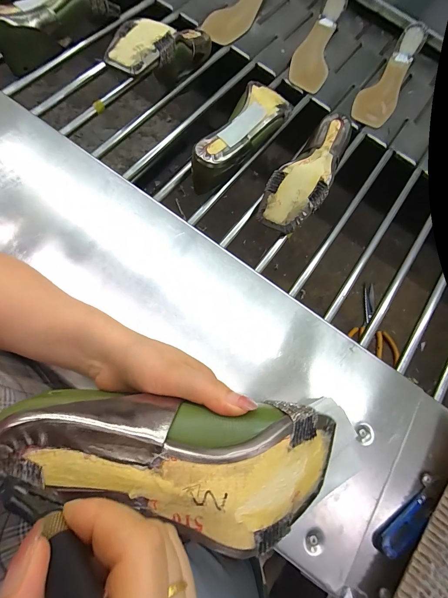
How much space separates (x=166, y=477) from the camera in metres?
0.168

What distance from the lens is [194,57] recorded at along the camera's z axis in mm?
520

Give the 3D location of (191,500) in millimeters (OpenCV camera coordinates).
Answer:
(-18, 114, 165)

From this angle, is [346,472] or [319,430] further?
[346,472]

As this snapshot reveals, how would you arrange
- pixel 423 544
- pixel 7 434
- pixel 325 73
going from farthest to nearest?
pixel 325 73 → pixel 423 544 → pixel 7 434

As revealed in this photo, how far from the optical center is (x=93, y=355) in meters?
0.230

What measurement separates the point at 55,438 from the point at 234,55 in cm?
71.3

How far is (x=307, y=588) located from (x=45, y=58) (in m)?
0.980

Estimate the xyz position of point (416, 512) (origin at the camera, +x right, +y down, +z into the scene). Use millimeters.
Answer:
(211, 234, 320)

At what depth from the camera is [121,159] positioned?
2.215ft

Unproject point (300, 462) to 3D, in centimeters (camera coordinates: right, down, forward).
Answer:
(5.1, 11.0, 19.5)

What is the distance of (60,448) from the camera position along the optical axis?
15.7 cm

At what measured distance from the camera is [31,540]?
4.21 inches

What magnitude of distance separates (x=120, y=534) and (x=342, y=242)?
709mm

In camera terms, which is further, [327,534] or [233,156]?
[233,156]

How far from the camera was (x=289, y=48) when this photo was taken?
1.958ft

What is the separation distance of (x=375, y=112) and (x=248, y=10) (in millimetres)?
331

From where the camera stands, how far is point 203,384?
198mm

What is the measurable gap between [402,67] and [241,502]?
2.615 feet

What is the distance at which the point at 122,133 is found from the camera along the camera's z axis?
484mm

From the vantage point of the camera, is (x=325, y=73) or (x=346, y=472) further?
(x=325, y=73)

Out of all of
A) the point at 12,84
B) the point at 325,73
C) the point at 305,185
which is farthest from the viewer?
the point at 325,73

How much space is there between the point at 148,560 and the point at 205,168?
44.5 cm
